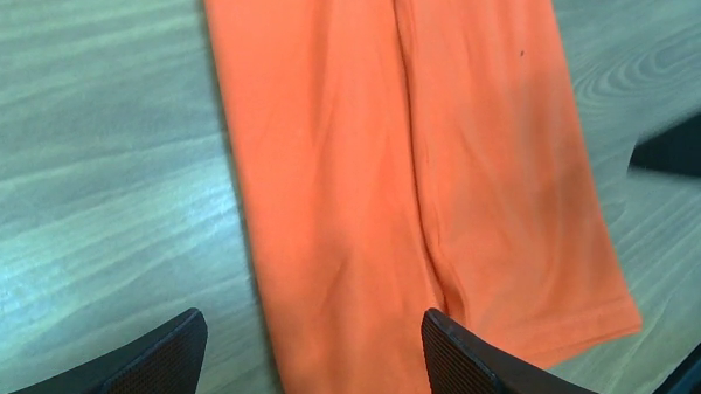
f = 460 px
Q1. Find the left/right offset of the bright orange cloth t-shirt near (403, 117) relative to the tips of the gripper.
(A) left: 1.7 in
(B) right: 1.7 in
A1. (B) right: 1.7 in

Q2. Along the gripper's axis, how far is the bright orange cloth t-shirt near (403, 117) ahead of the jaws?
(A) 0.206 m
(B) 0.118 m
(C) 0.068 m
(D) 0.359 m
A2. (B) 0.118 m

